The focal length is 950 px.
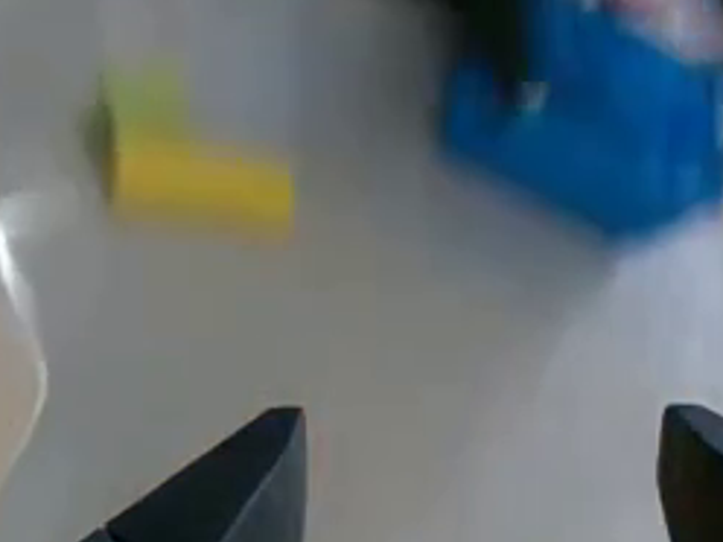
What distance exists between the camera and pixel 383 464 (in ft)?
1.174

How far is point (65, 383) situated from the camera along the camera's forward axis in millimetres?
321

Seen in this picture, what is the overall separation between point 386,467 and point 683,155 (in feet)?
0.832

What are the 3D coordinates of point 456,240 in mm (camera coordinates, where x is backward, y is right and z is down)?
(-444, 45, -14)

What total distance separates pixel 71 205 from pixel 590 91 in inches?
11.50

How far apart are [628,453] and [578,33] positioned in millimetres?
232

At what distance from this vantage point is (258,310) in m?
0.373

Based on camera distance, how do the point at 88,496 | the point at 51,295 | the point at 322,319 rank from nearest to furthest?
the point at 88,496, the point at 51,295, the point at 322,319

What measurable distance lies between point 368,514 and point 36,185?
173 mm

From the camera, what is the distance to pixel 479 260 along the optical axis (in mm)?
443

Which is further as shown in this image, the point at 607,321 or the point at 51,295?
the point at 607,321

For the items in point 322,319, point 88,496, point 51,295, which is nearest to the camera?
point 88,496

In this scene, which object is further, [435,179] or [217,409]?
[435,179]

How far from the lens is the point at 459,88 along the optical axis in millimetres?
446

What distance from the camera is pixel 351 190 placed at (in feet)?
1.416

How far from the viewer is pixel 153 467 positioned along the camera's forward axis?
12.50 inches

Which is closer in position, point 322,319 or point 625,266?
point 322,319

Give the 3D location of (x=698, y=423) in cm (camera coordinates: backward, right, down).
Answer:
(-9.8, 3.6, 1.6)

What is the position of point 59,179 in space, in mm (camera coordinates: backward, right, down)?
(-366, -113, -34)

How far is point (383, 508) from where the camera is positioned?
1.140ft

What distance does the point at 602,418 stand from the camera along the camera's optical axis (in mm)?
422

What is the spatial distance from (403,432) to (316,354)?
0.151ft

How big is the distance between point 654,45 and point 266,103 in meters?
0.224
